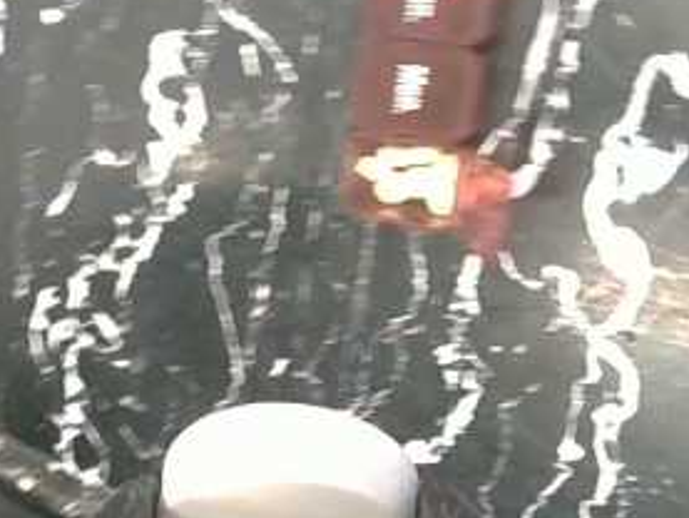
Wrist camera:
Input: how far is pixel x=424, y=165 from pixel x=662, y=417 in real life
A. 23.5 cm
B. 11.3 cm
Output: B
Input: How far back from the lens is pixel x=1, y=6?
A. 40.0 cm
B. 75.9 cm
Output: A
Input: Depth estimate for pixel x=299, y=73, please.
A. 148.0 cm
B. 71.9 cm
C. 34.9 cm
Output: C
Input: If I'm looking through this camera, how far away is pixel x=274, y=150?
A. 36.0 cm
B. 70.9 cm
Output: A
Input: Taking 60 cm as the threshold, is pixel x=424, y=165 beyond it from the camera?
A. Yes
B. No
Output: B
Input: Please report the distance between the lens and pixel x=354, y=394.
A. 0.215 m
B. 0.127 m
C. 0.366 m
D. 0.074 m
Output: C
